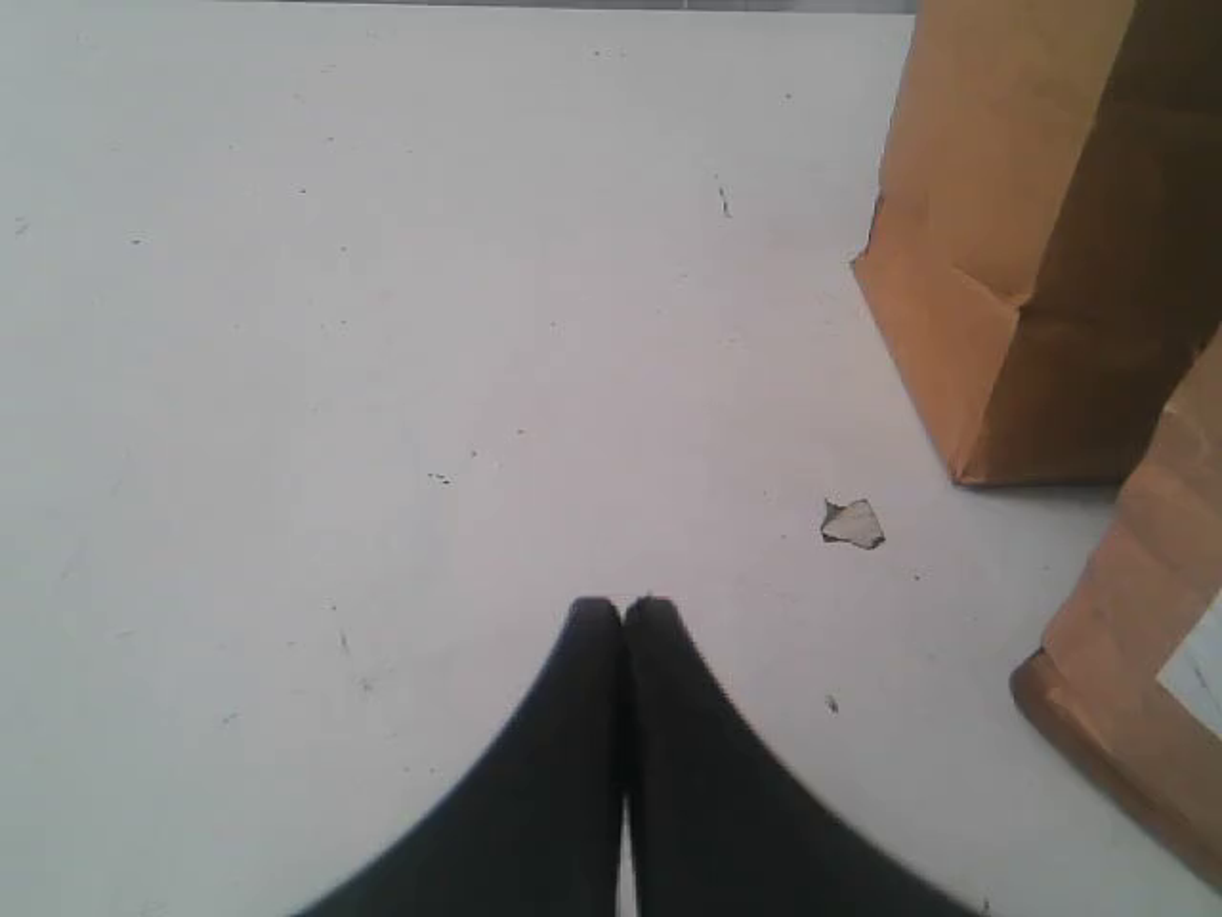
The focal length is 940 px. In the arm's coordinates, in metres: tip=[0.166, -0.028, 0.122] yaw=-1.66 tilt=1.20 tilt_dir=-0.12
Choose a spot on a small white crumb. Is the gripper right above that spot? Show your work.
Small white crumb: pixel (852, 522)
Going straight down, the gripper lands: below the picture
Offset right in the picture ~ 0.090 m
Offset up in the picture ~ 0.142 m
Picture right, in the arm's axes = (cos(yaw), sin(yaw)) = (cos(-1.66), sin(-1.66)) = (-0.089, -0.996)
Picture up, in the arm's axes = (-sin(yaw), cos(yaw)) = (0.996, -0.089)
Move = offset right * picture right + offset up * picture up = 0.090 * (-0.089, -0.996) + 0.142 * (0.996, -0.089) = (0.133, -0.102) m
Goal = tip + move = (0.166, -0.028) + (0.133, -0.102) = (0.299, -0.130) m
Length of the move = sqrt(0.133**2 + (-0.102)**2) = 0.168 m
Lined up (within 0.02 m)? 0.168 >= 0.02, so no
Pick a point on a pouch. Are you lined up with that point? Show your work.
Pouch: pixel (1146, 633)
Going straight down, the gripper lands: below the picture
Offset right in the picture ~ 0.127 m
Offset up in the picture ~ 0.061 m
Picture right, in the arm's axes = (cos(yaw), sin(yaw)) = (cos(-1.66), sin(-1.66)) = (-0.089, -0.996)
Picture up, in the arm's axes = (-sin(yaw), cos(yaw)) = (0.996, -0.089)
Move = offset right * picture right + offset up * picture up = 0.127 * (-0.089, -0.996) + 0.061 * (0.996, -0.089) = (0.049, -0.132) m
Goal = tip + move = (0.166, -0.028) + (0.049, -0.132) = (0.215, -0.160) m
Length of the move = sqrt(0.049**2 + (-0.132)**2) = 0.141 m
Lined up (within 0.02 m)? 0.141 >= 0.02, so no
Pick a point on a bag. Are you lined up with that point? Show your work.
Bag: pixel (1041, 230)
Going straight down, the gripper lands: below the picture
Offset right in the picture ~ 0.114 m
Offset up in the picture ~ 0.151 m
Picture right, in the arm's axes = (cos(yaw), sin(yaw)) = (cos(-1.66), sin(-1.66)) = (-0.089, -0.996)
Picture up, in the arm's axes = (-sin(yaw), cos(yaw)) = (0.996, -0.089)
Move = offset right * picture right + offset up * picture up = 0.114 * (-0.089, -0.996) + 0.151 * (0.996, -0.089) = (0.140, -0.127) m
Goal = tip + move = (0.166, -0.028) + (0.140, -0.127) = (0.306, -0.155) m
Length of the move = sqrt(0.140**2 + (-0.127)**2) = 0.189 m
Lined up (within 0.02 m)? 0.189 >= 0.02, so no
